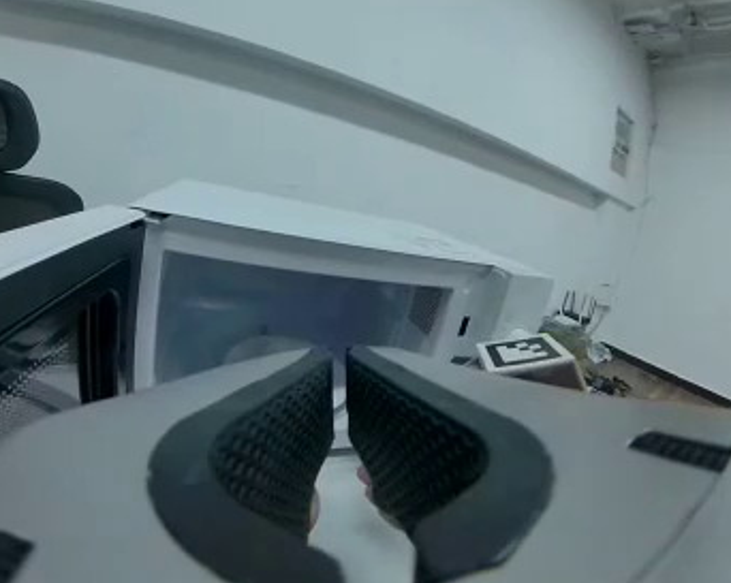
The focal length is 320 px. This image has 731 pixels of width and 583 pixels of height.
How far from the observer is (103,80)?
79.5 cm

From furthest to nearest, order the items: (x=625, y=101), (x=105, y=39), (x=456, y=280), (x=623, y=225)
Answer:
(x=623, y=225), (x=625, y=101), (x=105, y=39), (x=456, y=280)

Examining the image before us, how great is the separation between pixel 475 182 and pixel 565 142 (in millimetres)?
749

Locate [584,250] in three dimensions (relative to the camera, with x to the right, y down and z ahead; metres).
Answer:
(1.882, -0.251, 2.543)

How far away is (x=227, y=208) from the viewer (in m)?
0.292

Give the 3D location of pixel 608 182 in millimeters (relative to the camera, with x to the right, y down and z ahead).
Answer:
(1966, -742, 2191)

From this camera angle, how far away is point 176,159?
104.5 cm

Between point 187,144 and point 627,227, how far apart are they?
3658 mm

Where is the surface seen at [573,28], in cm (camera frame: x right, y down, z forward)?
(148.6, -163.5, 150.9)

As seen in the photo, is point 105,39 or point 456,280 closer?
point 456,280

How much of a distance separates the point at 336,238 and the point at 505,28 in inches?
71.88

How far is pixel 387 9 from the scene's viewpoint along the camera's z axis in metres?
1.006

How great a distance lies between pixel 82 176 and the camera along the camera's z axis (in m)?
0.911

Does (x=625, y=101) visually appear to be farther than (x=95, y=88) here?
Yes

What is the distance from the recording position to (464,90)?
131.5 cm

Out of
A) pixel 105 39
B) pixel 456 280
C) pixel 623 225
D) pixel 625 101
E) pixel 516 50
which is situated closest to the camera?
pixel 456 280

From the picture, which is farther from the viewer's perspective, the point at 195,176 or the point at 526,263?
the point at 526,263

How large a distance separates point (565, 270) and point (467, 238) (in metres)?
1.216

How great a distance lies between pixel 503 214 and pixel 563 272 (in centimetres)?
96.9

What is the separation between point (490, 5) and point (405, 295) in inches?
68.74

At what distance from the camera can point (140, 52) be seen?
2.647ft

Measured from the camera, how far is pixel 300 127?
3.939 feet

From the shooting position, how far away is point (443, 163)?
5.196 ft
